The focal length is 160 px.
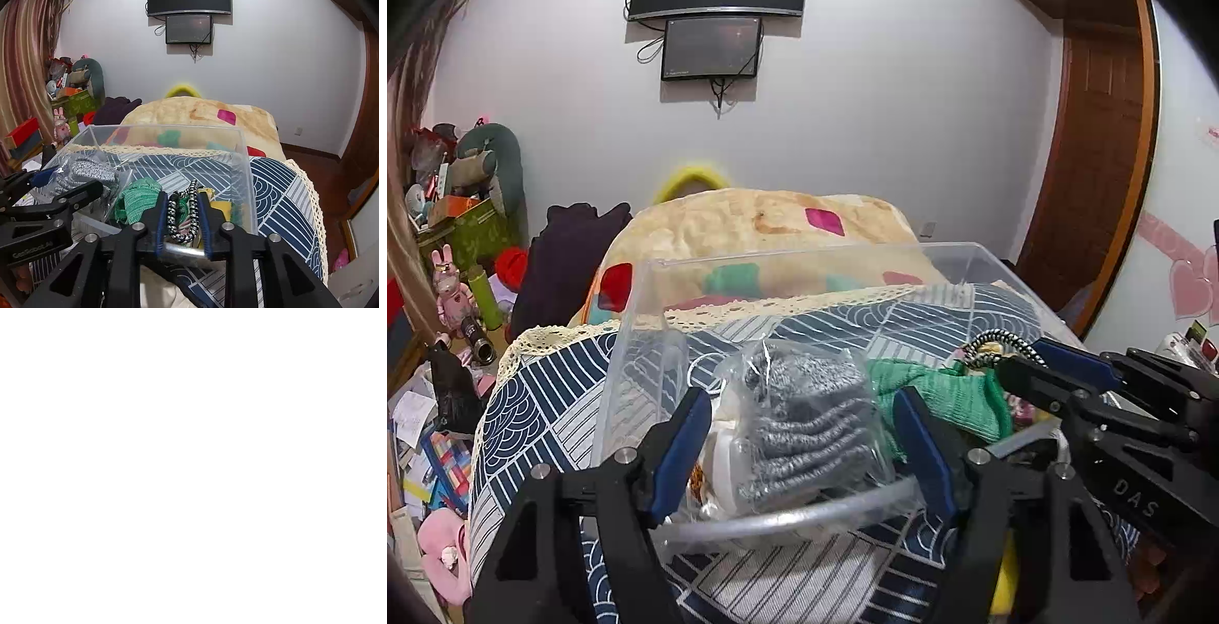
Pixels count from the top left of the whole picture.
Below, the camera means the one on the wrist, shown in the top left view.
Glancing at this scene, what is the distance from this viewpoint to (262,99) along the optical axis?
132.8cm

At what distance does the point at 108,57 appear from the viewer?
1267mm

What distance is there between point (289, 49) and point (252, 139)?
1208 mm

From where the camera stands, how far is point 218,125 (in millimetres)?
599

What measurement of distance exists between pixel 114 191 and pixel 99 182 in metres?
0.034

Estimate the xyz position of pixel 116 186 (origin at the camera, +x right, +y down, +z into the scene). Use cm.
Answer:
(-8.2, 3.7, 16.0)

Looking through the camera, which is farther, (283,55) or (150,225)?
(283,55)

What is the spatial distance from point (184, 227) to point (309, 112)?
1801 mm

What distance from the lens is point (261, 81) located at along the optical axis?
1.227 meters

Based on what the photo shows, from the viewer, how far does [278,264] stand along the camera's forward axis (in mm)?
47

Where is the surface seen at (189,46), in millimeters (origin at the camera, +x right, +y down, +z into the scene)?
(16, -961, 1158)

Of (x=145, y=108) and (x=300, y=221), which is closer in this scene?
(x=300, y=221)

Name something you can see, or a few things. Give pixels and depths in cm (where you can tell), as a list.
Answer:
- clear plastic bin (246, 168)
- black-and-white braided cord (194, 193)
- patterned cloth (286, 193): 17.2 cm

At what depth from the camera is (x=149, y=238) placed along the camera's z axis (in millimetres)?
69

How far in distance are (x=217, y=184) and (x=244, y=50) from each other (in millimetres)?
1376

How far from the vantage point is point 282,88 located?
1211mm

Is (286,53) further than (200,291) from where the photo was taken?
Yes

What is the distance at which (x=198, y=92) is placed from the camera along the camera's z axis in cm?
140.9
